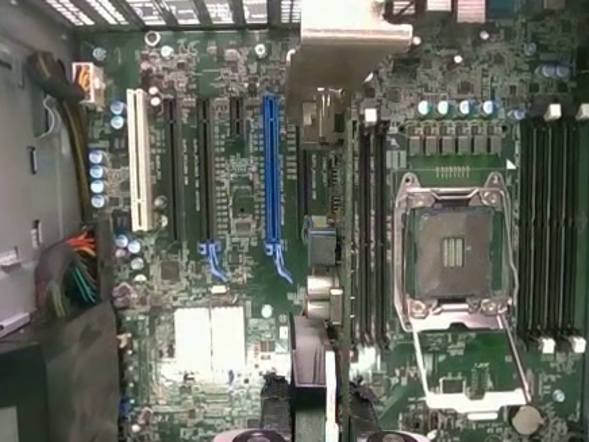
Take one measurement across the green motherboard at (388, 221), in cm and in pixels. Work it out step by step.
Actual size ≈ 30.2 cm
Edges: (114, 221), (584, 221)
Size in the image = 584 - 114 = 470 px
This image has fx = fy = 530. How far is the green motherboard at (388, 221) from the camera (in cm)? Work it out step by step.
Distance from the camera = focal length · actual size / size in the image = 530 · 30.2 / 470 = 34.1 cm
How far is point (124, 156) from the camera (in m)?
0.333
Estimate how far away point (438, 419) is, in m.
0.343
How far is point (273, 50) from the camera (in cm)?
33.2
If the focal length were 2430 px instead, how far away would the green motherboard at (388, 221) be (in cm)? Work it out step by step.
Distance from the camera = focal length · actual size / size in the image = 2430 · 30.2 / 470 = 156.1 cm
